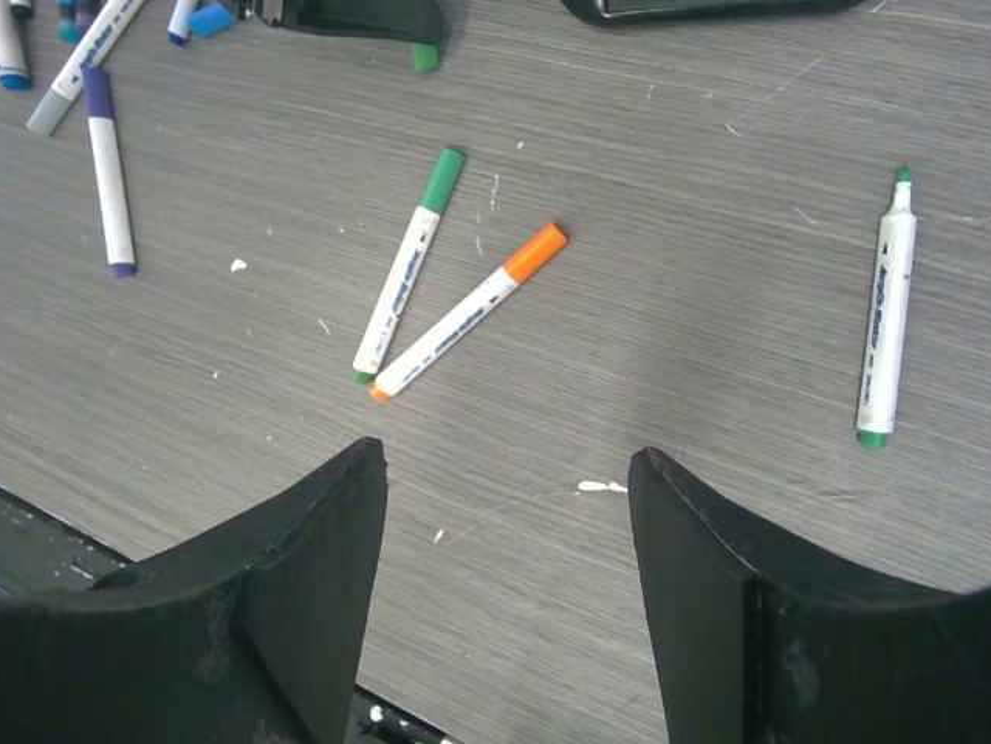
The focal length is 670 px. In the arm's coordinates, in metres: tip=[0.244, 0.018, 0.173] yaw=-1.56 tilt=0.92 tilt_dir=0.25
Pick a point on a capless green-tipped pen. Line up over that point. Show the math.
Capless green-tipped pen: pixel (884, 310)
Where the gripper would land: (618, 421)
Offset right in the image ~ 0.108 m
Offset up in the image ~ 0.046 m
Image right, in the arm's axes = (cos(yaw), sin(yaw)) = (cos(-1.56), sin(-1.56)) = (0.011, -1.000)
Image up, in the arm's axes = (-sin(yaw), cos(yaw)) = (1.000, 0.011)
Move = offset right * image right + offset up * image up = 0.108 * (0.011, -1.000) + 0.046 * (1.000, 0.011) = (0.047, -0.107) m
New position = tip + move = (0.244, 0.018) + (0.047, -0.107) = (0.291, -0.089) m
Length of the move = sqrt(0.047**2 + (-0.107)**2) = 0.117 m
Lined up before moving (within 0.02 m)? 0.117 >= 0.02, so no
